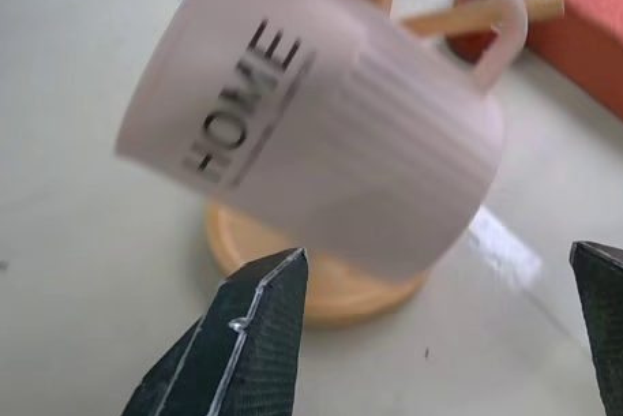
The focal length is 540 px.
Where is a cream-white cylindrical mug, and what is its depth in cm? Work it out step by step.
Position in the image: (314, 143)
Edge pixels: (180, 4), (498, 163)
Apparent span = sqrt((498 - 180)^2 + (163 - 4)^2) = 356 px
Physical span: about 10.6 cm
Depth = focal length * physical span / apparent span = 540 * 10.6 / 356 = 16.1 cm
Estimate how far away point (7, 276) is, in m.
0.243
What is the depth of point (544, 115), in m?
0.380
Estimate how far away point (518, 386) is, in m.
0.254
